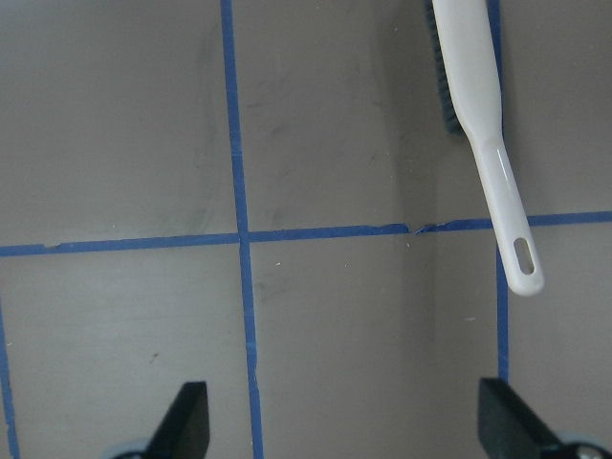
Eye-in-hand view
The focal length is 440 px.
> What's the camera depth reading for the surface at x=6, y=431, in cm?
Approx. 44.1 cm
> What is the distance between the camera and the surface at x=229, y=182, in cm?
Approx. 41.2 cm
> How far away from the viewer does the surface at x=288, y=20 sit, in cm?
Approx. 39.8 cm
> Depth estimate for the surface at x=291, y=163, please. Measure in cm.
Approx. 41.0 cm
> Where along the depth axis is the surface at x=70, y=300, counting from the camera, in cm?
Approx. 42.6 cm
